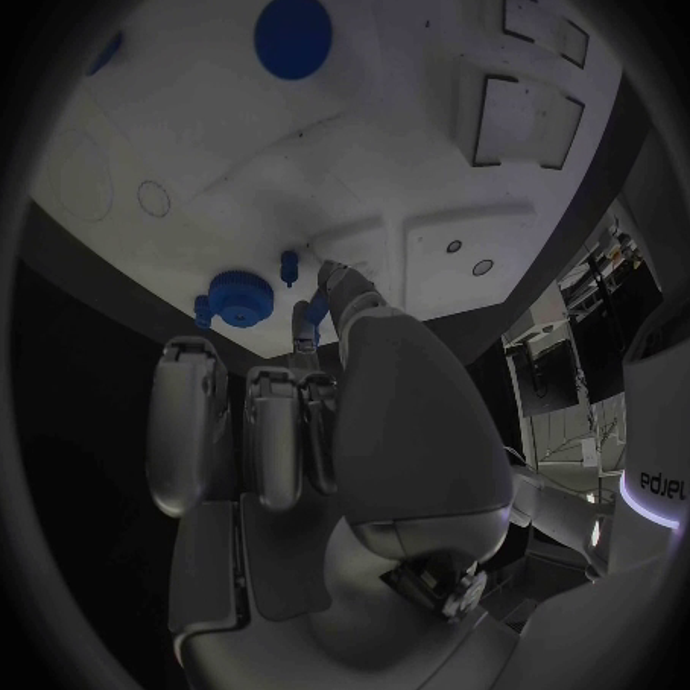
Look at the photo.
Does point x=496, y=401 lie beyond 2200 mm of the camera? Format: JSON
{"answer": false}

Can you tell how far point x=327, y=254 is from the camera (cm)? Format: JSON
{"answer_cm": 14.2}

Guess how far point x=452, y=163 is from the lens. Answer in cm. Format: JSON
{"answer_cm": 9.4}

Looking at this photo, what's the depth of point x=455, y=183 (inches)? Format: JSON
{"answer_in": 4.1}

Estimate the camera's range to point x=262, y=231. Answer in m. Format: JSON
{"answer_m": 0.125}

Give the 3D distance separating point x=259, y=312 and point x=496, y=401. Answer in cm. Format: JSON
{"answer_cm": 145.2}

